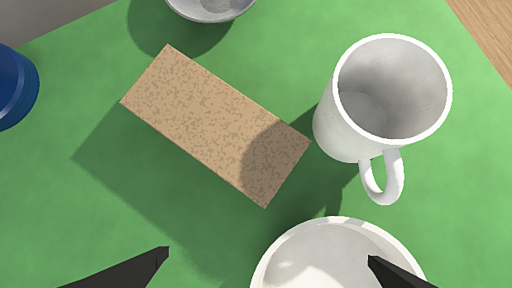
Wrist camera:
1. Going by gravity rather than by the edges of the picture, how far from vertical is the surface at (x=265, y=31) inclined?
approximately 90 deg
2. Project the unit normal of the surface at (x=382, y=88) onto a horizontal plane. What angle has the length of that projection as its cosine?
approximately 0 deg
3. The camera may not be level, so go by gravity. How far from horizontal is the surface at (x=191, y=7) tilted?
approximately 38 deg
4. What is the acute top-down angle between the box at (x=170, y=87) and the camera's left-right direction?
approximately 36 deg
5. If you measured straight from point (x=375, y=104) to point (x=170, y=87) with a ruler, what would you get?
approximately 18.5 cm
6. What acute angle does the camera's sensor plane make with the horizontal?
approximately 12 deg
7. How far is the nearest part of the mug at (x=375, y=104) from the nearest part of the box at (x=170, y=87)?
approximately 1.3 cm
